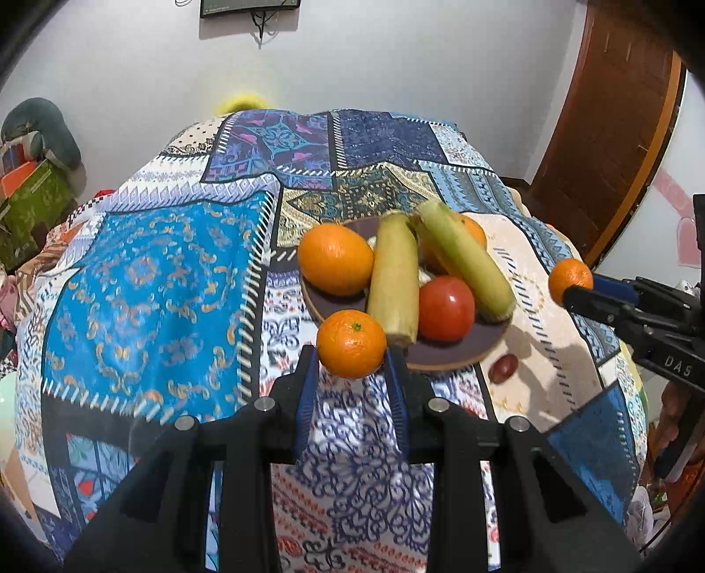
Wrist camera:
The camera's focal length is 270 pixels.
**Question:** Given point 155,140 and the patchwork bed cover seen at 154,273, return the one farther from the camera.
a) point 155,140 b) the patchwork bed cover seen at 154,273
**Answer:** a

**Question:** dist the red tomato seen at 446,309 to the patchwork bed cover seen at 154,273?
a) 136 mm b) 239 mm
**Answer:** b

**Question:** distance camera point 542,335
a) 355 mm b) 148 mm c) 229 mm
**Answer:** c

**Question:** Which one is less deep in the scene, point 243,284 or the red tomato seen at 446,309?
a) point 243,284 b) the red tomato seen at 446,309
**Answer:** b

